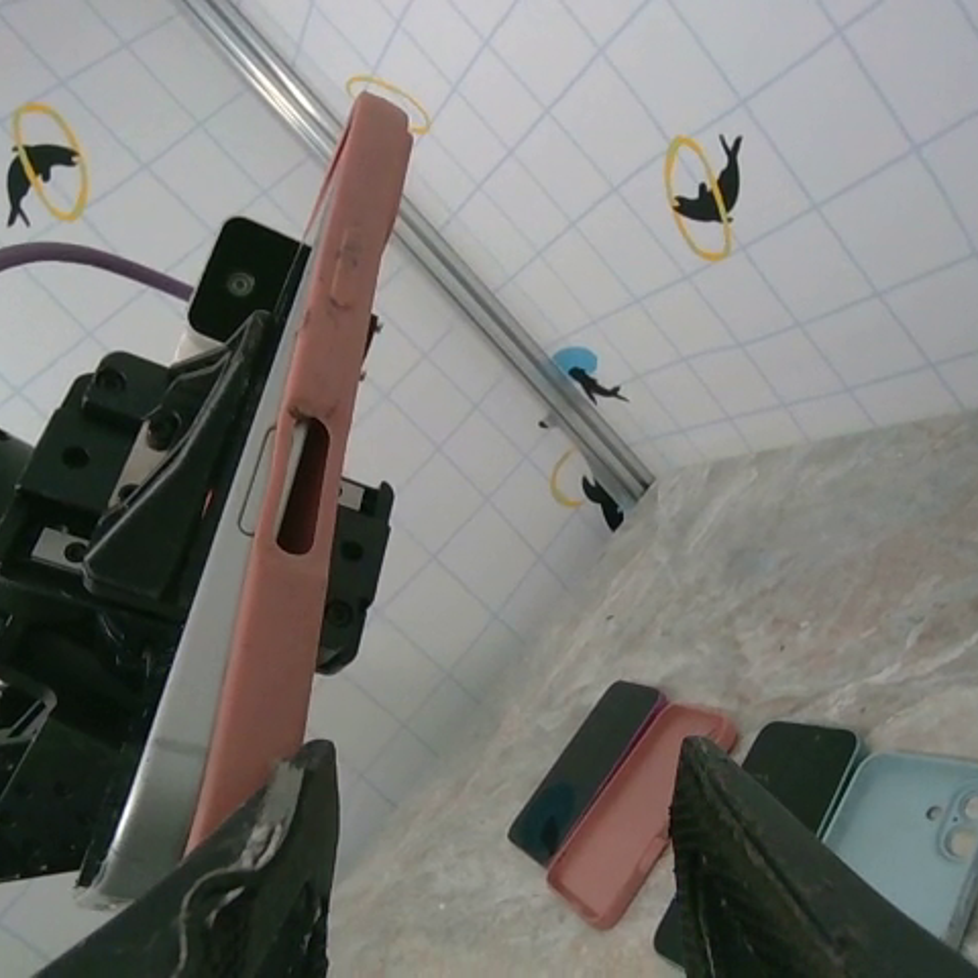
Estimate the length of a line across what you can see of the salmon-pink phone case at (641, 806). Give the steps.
Real span: about 15.0 cm
Edges: (574, 907), (706, 709)
Span in the image = sqrt((706 - 574)^2 + (907 - 709)^2) = 238 px
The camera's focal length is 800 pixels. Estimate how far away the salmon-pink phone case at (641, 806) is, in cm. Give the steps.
Distance = focal length * real span / span in the image = 800 * 15.0 / 238 = 50.4 cm
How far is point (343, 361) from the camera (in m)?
0.120
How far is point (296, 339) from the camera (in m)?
0.120
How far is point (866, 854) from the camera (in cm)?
37.3
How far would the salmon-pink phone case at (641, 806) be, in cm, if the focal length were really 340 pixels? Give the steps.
Distance = focal length * real span / span in the image = 340 * 15.0 / 238 = 21.4 cm
